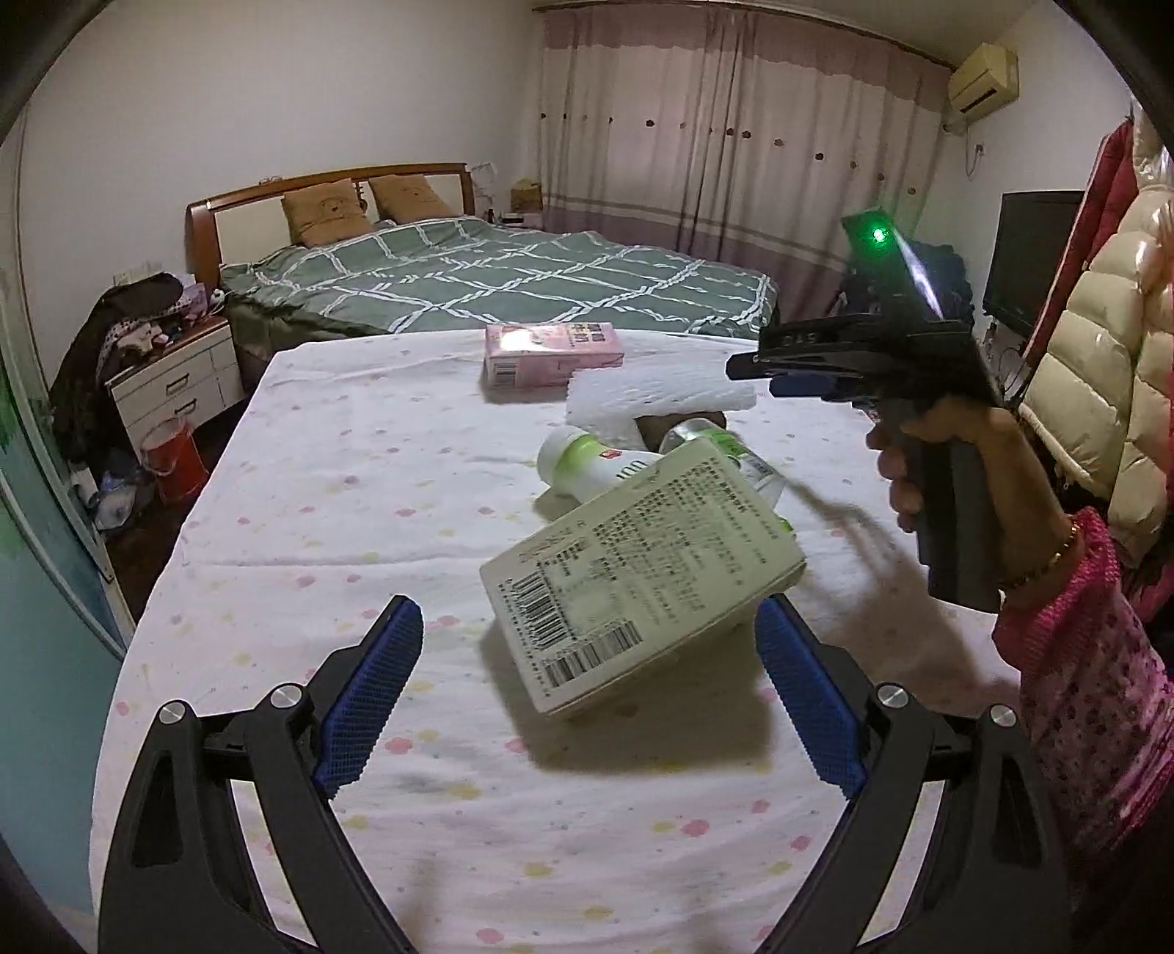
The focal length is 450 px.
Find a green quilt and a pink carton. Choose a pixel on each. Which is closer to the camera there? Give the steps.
Green quilt: at (513, 279), depth ≈ 139.6 cm
Pink carton: at (550, 352), depth ≈ 37.5 cm
Comparison: 37.5 < 139.6
Closer to the camera: pink carton
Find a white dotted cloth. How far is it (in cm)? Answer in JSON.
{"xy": [352, 514], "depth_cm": 25.1}
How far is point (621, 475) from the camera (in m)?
0.231
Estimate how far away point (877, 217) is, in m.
0.172
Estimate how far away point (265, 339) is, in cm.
124.4
